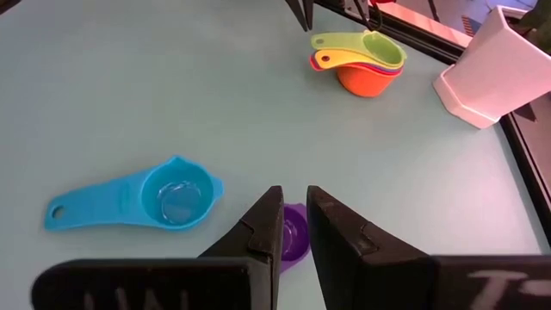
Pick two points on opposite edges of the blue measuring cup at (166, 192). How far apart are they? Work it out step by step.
True span ≈ 12.6 cm
Opposite edges: (66, 192), (223, 192)
Apparent span = 223 - 66 = 157 px
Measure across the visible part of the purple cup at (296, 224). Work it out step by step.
True span ≈ 5.5 cm
Opposite edges: (294, 264), (298, 203)
Apparent span = √((298 - 294)² + (264 - 203)²) = 61 px
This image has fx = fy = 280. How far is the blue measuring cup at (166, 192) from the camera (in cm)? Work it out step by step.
Depth = focal length · true span / apparent span = 280 · 12.6 / 157 = 22.5 cm
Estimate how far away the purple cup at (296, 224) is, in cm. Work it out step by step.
Depth = focal length · true span / apparent span = 280 · 5.5 / 61 = 25.2 cm
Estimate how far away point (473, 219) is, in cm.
35.9
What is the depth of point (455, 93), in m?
0.45
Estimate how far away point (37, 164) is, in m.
0.24
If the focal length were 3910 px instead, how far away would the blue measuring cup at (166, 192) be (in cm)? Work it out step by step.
Depth = focal length · true span / apparent span = 3910 · 12.6 / 157 = 313.8 cm
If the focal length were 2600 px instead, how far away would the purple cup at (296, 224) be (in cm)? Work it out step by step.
Depth = focal length · true span / apparent span = 2600 · 5.5 / 61 = 234.4 cm
